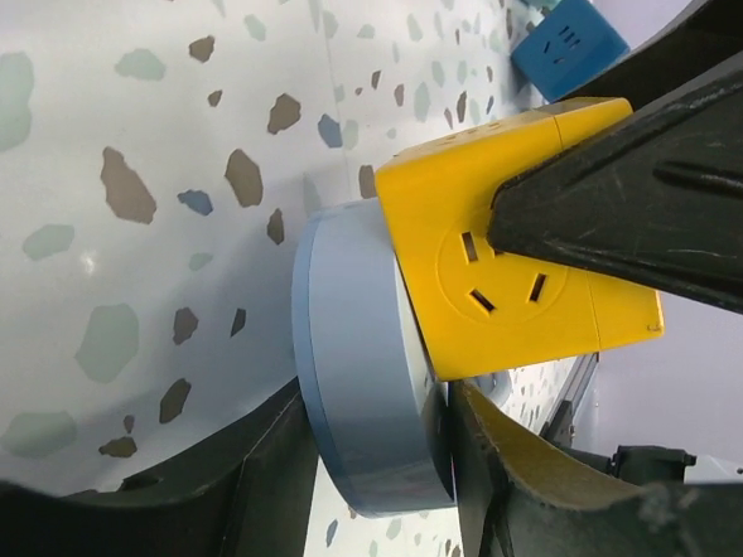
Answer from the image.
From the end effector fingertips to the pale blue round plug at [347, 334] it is 4.0 cm.
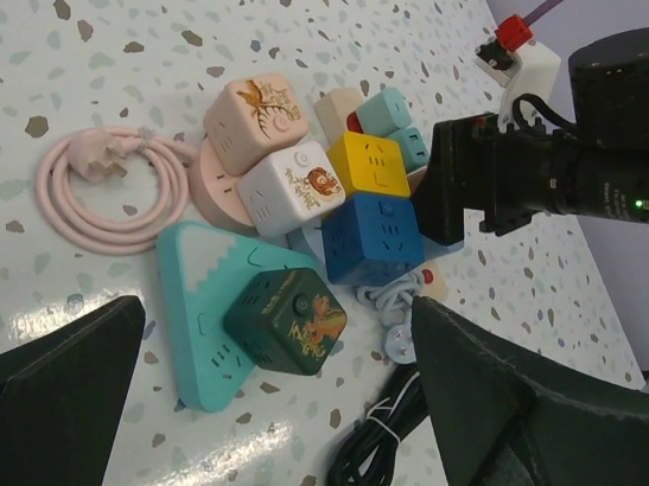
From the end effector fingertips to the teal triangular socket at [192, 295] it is 18.3 cm.
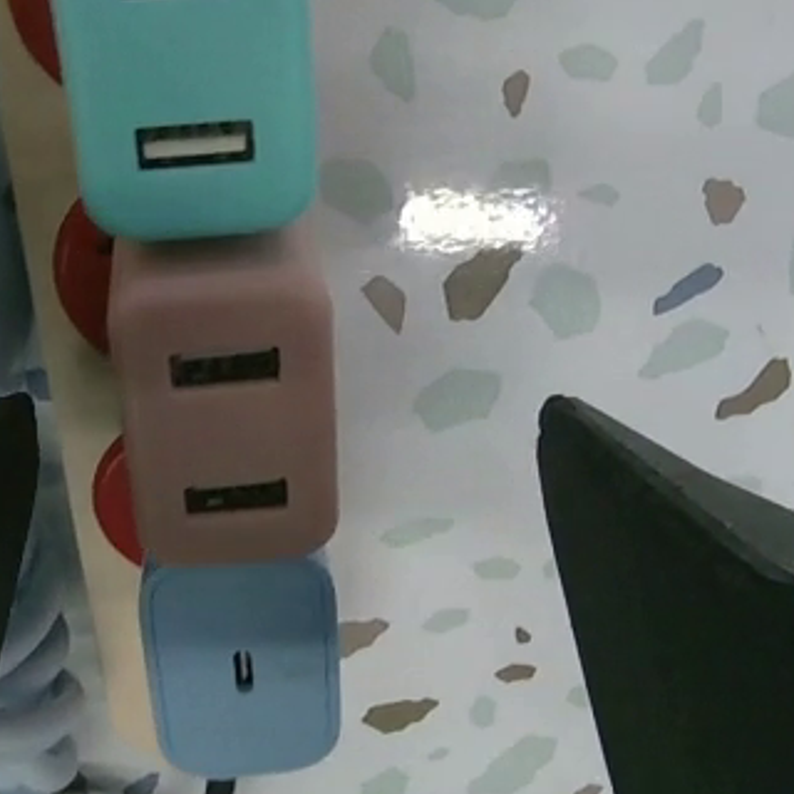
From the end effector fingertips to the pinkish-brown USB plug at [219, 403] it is 3.8 cm.
